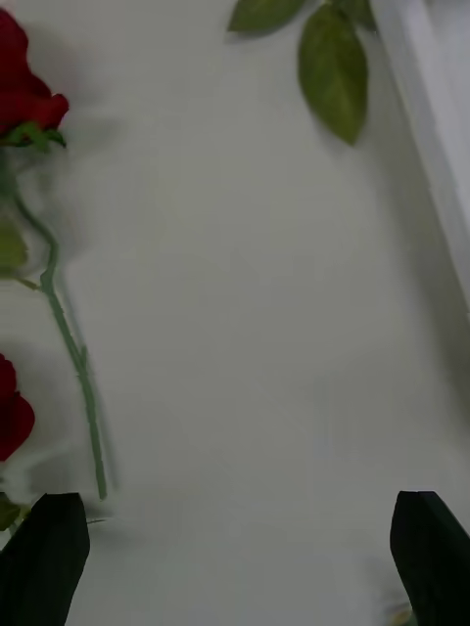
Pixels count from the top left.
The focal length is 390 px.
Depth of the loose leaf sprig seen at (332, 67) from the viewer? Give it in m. 0.223 m
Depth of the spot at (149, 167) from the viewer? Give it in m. 0.236 m
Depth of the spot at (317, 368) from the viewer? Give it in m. 0.275 m
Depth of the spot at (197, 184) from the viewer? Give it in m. 0.240 m
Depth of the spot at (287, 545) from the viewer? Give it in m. 0.316 m
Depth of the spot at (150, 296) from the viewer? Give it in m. 0.257 m
